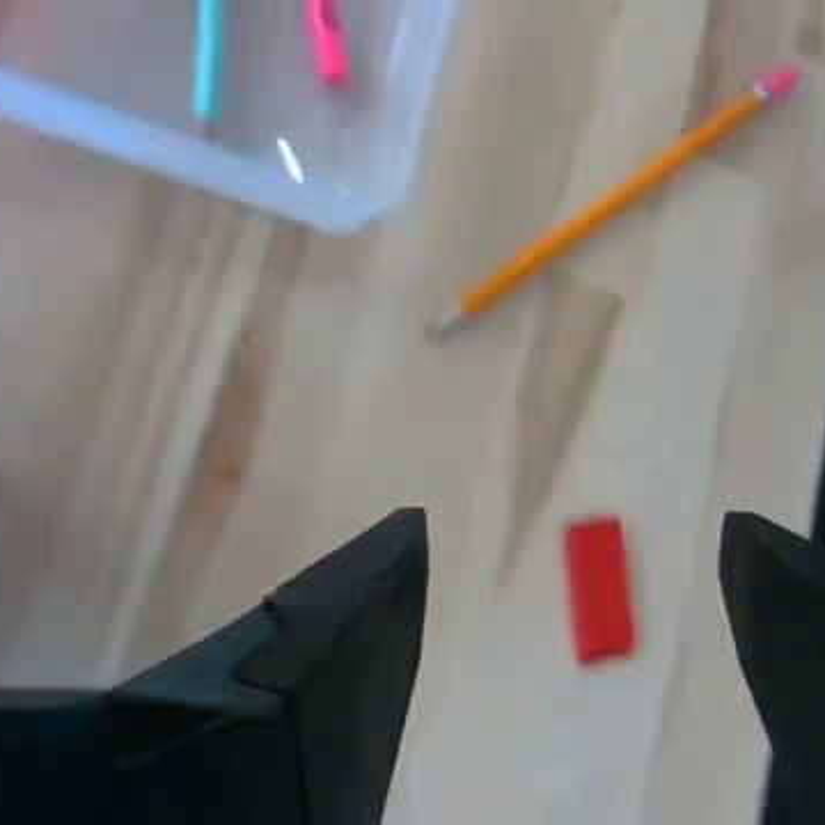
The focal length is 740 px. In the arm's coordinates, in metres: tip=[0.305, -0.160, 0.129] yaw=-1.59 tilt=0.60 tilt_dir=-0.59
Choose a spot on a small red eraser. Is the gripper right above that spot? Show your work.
Small red eraser: pixel (599, 596)
Where the gripper would land: (398, 538)
Offset right in the image ≈ 0.073 m
Offset up in the image ≈ -0.022 m
Image right, in the arm's axes = (cos(yaw), sin(yaw)) = (cos(-1.59), sin(-1.59)) = (-0.019, -1.000)
Image up, in the arm's axes = (-sin(yaw), cos(yaw)) = (1.000, -0.019)
Move = offset right · image right + offset up · image up = 0.073 · (-0.019, -1.000) + (-0.022) · (1.000, -0.019) = (-0.023, -0.073) m
New position = tip + move = (0.305, -0.160) + (-0.023, -0.073) = (0.282, -0.233) m
Distance to move = √((-0.023)² + (-0.073)²) = 0.077 m
Lined up (within 0.02 m)? 0.077 ≥ 0.02, so no
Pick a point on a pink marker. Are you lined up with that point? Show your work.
Pink marker: pixel (328, 53)
Where the gripper would land: (398, 538)
Offset right in the image ≈ -0.030 m
Offset up in the image ≈ 0.157 m
Image right, in the arm's axes = (cos(yaw), sin(yaw)) = (cos(-1.59), sin(-1.59)) = (-0.019, -1.000)
Image up, in the arm's axes = (-sin(yaw), cos(yaw)) = (1.000, -0.019)
Move = offset right · image right + offset up · image up = -0.030 · (-0.019, -1.000) + 0.157 · (1.000, -0.019) = (0.158, 0.027) m
New position = tip + move = (0.305, -0.160) + (0.158, 0.027) = (0.463, -0.133) m
Distance to move = √(0.158² + 0.027²) = 0.160 m
Lined up (within 0.02 m)? 0.160 ≥ 0.02, so no
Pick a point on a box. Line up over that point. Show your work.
Box: pixel (74, 67)
Where the gripper would land: (398, 538)
Offset right in the image ≈ -0.105 m
Offset up in the image ≈ 0.143 m
Image right, in the arm's axes = (cos(yaw), sin(yaw)) = (cos(-1.59), sin(-1.59)) = (-0.019, -1.000)
Image up, in the arm's axes = (-sin(yaw), cos(yaw)) = (1.000, -0.019)
Move = offset right · image right + offset up · image up = -0.105 · (-0.019, -1.000) + 0.143 · (1.000, -0.019) = (0.145, 0.102) m
New position = tip + move = (0.305, -0.160) + (0.145, 0.102) = (0.450, -0.058) m
Distance to move = √(0.145² + 0.102²) = 0.177 m
Lined up before moving (within 0.02 m)? 0.177 ≥ 0.02, so no
